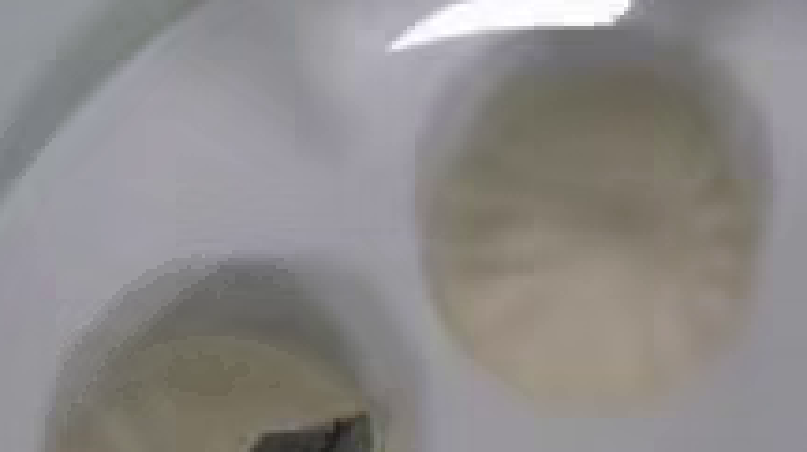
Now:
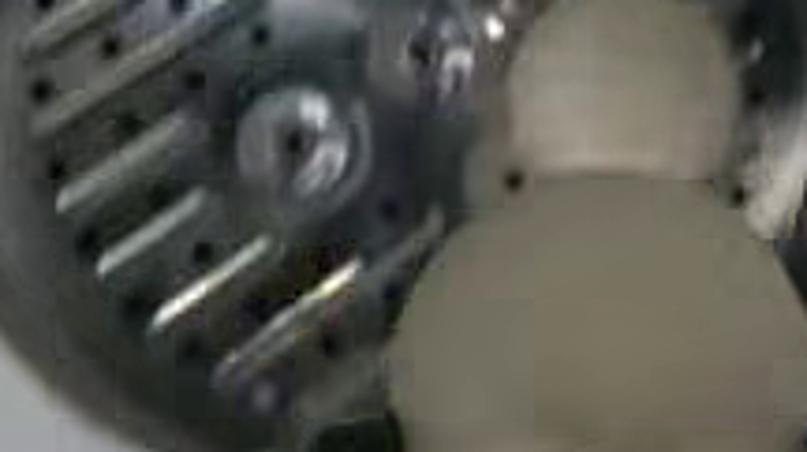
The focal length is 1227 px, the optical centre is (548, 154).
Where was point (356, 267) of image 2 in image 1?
out of view
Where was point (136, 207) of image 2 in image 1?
out of view
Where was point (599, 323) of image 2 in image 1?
out of view
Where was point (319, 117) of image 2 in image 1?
out of view
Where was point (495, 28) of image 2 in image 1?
out of view
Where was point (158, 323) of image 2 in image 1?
out of view
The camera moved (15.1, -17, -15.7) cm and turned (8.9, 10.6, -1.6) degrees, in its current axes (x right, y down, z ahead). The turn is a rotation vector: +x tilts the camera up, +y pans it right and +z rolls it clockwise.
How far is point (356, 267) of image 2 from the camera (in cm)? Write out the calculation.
Match in image 1: out of view, so can't triangulate
Depth ~ 38.8 cm
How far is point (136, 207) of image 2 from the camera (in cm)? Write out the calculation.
Match in image 1: out of view, so can't triangulate
Depth ~ 37.4 cm
